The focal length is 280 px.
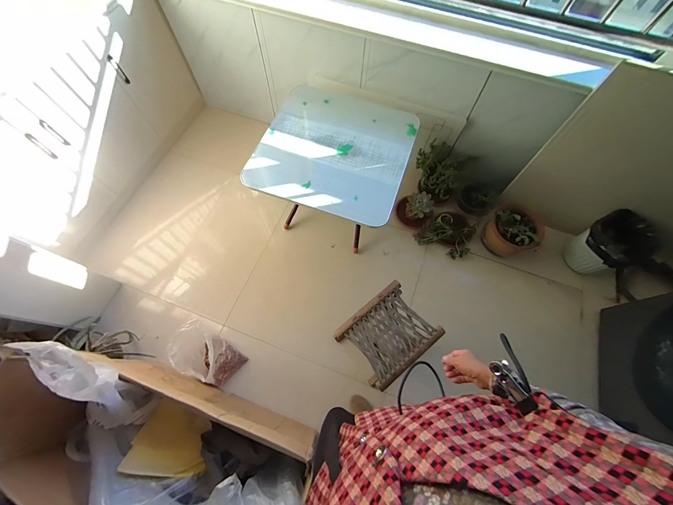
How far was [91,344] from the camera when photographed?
46.65 inches

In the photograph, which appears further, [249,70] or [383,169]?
[249,70]

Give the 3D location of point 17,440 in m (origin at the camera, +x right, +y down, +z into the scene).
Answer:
(-0.908, 0.535, 0.812)

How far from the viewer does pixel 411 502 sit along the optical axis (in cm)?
23.8

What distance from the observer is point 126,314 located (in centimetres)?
138.5

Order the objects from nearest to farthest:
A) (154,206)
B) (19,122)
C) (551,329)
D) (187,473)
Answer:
(187,473), (19,122), (551,329), (154,206)

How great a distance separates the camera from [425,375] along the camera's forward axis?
1318 millimetres

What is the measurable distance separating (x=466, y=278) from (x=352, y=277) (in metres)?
0.617

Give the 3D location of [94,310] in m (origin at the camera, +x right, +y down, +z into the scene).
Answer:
(-1.121, 0.268, 1.319)

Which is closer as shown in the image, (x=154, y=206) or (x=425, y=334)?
(x=425, y=334)

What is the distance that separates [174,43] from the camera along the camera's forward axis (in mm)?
1588

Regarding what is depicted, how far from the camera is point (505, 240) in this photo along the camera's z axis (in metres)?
1.442

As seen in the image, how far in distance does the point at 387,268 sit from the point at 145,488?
1250 mm

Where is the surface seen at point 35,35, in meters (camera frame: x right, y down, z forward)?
(-1.114, -0.804, 1.054)

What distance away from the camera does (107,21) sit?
48.70 inches

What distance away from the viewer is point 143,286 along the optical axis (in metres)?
1.890

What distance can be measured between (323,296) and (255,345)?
0.404 meters

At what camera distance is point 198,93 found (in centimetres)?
185.6

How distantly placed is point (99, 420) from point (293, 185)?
40.82 inches

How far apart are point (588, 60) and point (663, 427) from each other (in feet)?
4.810

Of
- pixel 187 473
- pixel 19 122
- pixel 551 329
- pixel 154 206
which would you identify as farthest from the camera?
pixel 154 206

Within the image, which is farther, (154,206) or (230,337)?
(154,206)

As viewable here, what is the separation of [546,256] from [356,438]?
1575mm
